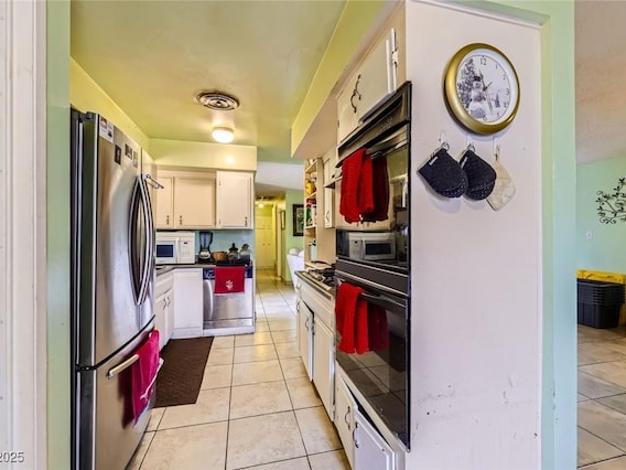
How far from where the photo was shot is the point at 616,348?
3.37 meters

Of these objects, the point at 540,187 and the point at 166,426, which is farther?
the point at 166,426

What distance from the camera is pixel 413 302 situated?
42.6 inches

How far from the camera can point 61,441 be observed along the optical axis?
1.11m

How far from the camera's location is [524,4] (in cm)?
119

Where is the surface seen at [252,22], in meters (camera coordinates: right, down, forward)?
(-0.33, -1.17, 1.67)

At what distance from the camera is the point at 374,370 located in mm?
1349

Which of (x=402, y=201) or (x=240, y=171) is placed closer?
(x=402, y=201)

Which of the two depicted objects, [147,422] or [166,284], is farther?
[166,284]

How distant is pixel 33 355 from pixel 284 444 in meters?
1.42

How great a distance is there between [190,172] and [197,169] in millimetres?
174

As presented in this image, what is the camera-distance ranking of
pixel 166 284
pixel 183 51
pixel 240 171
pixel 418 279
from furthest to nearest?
pixel 240 171 > pixel 166 284 > pixel 183 51 > pixel 418 279

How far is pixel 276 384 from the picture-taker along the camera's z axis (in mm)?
2545

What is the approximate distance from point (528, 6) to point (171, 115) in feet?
9.55

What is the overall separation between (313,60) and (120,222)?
5.08 feet

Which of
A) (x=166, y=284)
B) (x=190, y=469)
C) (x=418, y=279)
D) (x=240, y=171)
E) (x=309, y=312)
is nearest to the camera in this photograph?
(x=418, y=279)

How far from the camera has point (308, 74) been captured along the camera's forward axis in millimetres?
2209

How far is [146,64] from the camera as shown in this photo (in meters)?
2.10

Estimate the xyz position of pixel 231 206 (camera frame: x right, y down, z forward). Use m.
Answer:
(-1.09, -0.38, 4.07)

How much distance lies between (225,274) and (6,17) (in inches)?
121

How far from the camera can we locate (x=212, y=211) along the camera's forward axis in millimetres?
4157

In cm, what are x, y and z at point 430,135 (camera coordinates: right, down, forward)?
(43, -37, 112)

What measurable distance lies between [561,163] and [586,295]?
163 inches
